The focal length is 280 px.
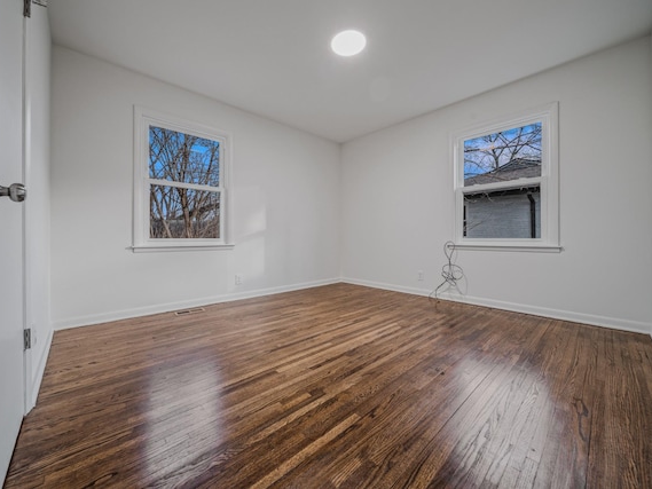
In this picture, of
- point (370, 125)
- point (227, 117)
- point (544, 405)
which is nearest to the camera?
point (544, 405)

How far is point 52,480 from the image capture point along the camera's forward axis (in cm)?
96

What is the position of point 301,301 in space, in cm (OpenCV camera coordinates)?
(-32, 75, 366)

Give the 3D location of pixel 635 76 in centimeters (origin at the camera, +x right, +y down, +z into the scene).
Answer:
(278, -152, 263)

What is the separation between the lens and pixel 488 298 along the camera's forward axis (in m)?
3.48

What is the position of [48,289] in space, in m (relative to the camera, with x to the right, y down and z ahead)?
(-2.34, 0.38, 2.29)

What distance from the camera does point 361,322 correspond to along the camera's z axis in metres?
2.79

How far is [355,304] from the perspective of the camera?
3.54 m

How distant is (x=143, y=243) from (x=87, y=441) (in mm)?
2244

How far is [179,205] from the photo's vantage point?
3305 mm

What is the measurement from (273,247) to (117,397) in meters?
2.86

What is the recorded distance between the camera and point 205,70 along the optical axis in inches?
115

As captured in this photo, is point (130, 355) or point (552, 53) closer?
point (130, 355)

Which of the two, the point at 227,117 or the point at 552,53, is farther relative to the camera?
the point at 227,117

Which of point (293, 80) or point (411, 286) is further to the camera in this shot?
point (411, 286)

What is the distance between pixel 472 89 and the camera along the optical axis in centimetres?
340

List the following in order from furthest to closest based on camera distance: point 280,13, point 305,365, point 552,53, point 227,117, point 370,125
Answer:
point 370,125
point 227,117
point 552,53
point 280,13
point 305,365

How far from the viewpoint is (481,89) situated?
11.2ft

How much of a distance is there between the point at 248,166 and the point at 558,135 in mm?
3610

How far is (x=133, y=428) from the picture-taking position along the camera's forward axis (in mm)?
1227

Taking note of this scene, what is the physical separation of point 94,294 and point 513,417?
341 centimetres

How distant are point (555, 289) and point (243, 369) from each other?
3.20 meters

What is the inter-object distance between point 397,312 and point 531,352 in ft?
4.15
